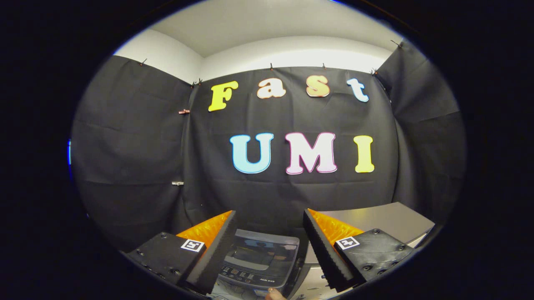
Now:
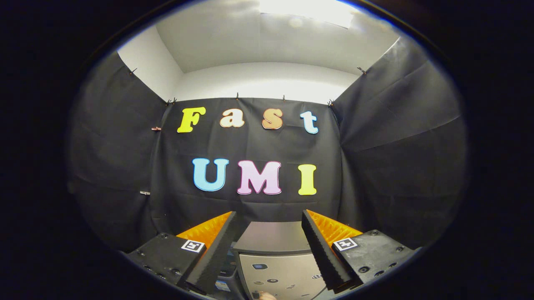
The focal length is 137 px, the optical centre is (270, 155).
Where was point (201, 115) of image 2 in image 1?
[233, 89]
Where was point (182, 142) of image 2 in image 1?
[215, 121]
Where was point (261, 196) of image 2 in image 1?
[314, 176]
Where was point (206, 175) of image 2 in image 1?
[247, 154]
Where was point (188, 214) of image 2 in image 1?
[227, 203]
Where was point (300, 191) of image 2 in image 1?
[357, 168]
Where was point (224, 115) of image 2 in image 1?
[261, 86]
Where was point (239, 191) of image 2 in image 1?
[288, 170]
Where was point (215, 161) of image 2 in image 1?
[257, 136]
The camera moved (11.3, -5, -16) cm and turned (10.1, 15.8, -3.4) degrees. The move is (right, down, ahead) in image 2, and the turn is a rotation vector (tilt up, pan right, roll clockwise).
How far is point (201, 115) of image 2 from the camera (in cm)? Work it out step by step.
In image 1: (233, 89)
Lens distortion: too large to triangulate
Depth by eye ≈ 118.8 cm
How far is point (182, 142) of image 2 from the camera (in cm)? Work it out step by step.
In image 1: (215, 121)
Lens distortion: too large to triangulate
Depth by eye ≈ 107.9 cm
